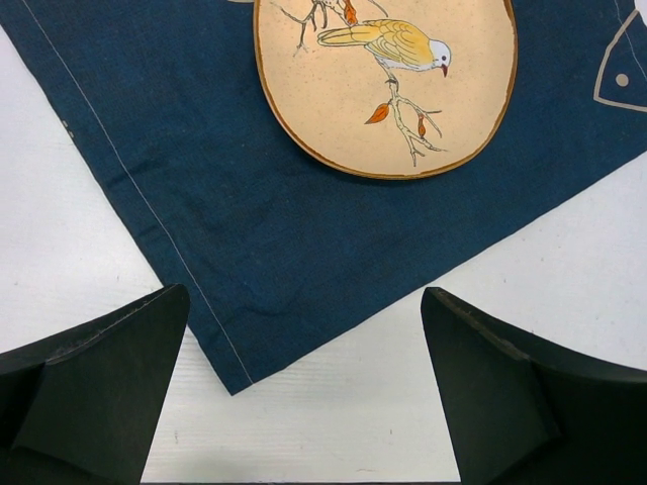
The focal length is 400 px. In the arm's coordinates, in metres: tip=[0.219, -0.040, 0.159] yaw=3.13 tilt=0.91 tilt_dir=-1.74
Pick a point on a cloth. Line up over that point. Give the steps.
Cloth: at (288, 248)
Going straight down, the gripper lands at: (272, 273)
Error right in the picture ≈ 0.011 m
Error up in the picture ≈ 0.018 m
Picture right, in the arm's axes = (cos(yaw), sin(yaw)) = (cos(3.13), sin(3.13)) = (-1.000, 0.012)
Picture up, in the arm's axes = (-sin(yaw), cos(yaw)) = (-0.012, -1.000)
Move = error right · picture right + error up · picture up = 0.011 · (-1.000, 0.012) + 0.018 · (-0.012, -1.000) = (-0.011, -0.018) m
Goal = tip + move = (0.219, -0.040) + (-0.011, -0.018) = (0.208, -0.058) m
Length of the move = √((-0.011)² + (-0.018)²) = 0.021 m
Already lined up (within 0.02 m)? 0.021 ≥ 0.02, so no
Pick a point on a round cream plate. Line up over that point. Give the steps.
Round cream plate: at (387, 88)
Going straight down, the gripper lands at: (272, 273)
Error right in the picture ≈ 0.083 m
Error up in the picture ≈ 0.139 m
Picture right, in the arm's axes = (cos(yaw), sin(yaw)) = (cos(3.13), sin(3.13)) = (-1.000, 0.012)
Picture up, in the arm's axes = (-sin(yaw), cos(yaw)) = (-0.012, -1.000)
Move = error right · picture right + error up · picture up = 0.083 · (-1.000, 0.012) + 0.139 · (-0.012, -1.000) = (-0.085, -0.138) m
Goal = tip + move = (0.219, -0.040) + (-0.085, -0.138) = (0.134, -0.178) m
Length of the move = √((-0.085)² + (-0.138)²) = 0.162 m
Already lined up (within 0.02 m)? 0.162 ≥ 0.02, so no
